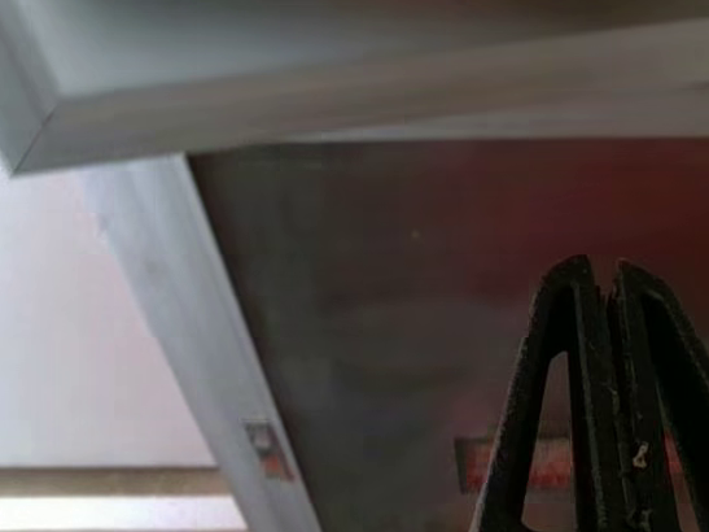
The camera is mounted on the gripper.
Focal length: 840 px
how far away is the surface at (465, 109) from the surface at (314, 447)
440 mm.

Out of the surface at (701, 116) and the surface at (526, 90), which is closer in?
The surface at (526, 90).

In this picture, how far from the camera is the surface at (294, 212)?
584 mm.

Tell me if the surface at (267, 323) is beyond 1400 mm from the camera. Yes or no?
No.

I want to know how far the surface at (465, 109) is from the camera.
408 mm.

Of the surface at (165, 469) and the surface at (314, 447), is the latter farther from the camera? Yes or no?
No.

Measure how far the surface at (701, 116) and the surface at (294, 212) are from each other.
268 mm.

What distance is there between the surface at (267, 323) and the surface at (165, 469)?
645 mm.

